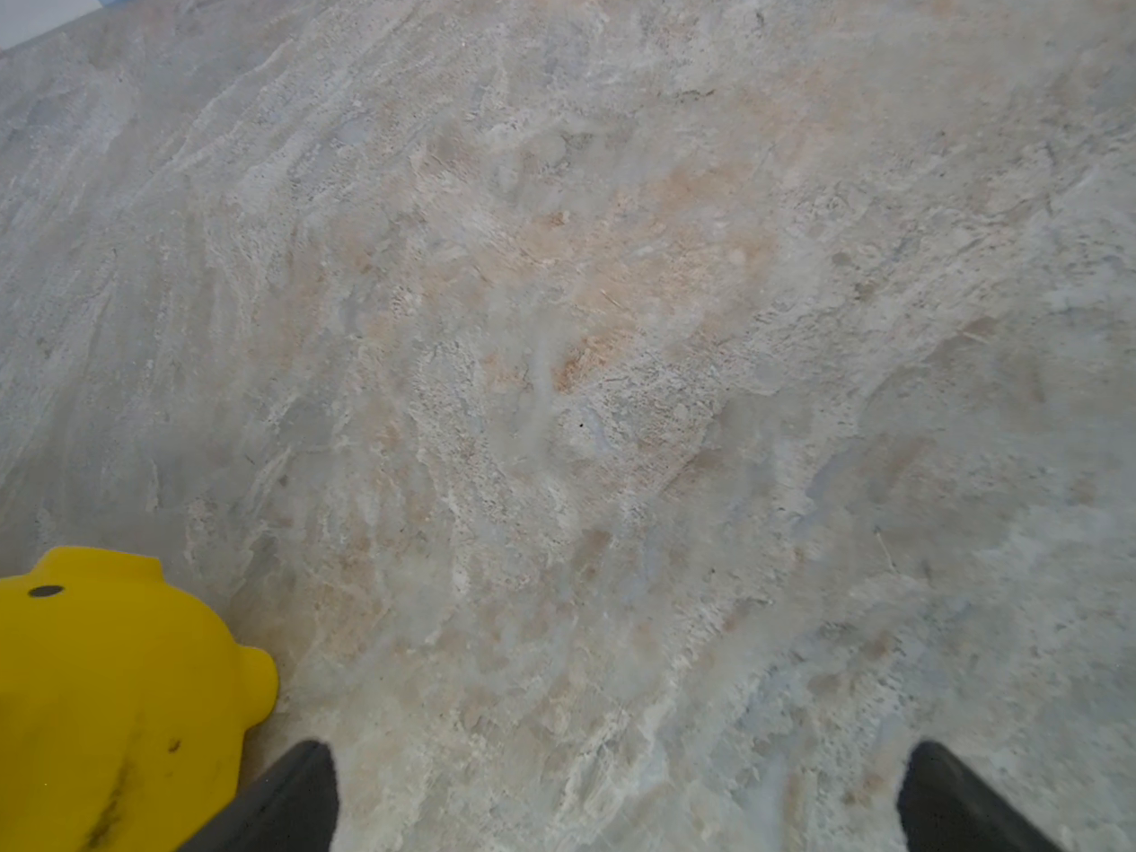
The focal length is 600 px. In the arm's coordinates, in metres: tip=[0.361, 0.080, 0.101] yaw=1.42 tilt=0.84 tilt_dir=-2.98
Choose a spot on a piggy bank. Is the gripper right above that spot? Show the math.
Piggy bank: pixel (24, 740)
Spot straight below the gripper: (730, 717)
Gap right in the image: about -0.170 m
Gap up in the image: about -0.006 m
Image right, in the arm's axes = (cos(yaw), sin(yaw)) = (cos(1.42), sin(1.42)) = (0.150, 0.989)
Image up, in the arm's axes = (-sin(yaw), cos(yaw)) = (-0.989, 0.150)
Move = gap right * image right + gap up * image up = -0.170 * (0.150, 0.989) + (-0.006) * (-0.989, 0.150) = (-0.020, -0.169) m
Target = tip + move = (0.361, 0.080) + (-0.020, -0.169) = (0.341, -0.089) m
Length of the move = sqrt((-0.020)^2 + (-0.169)^2) = 0.170 m
Lined up (within 0.02 m)? 0.170 >= 0.02, so no
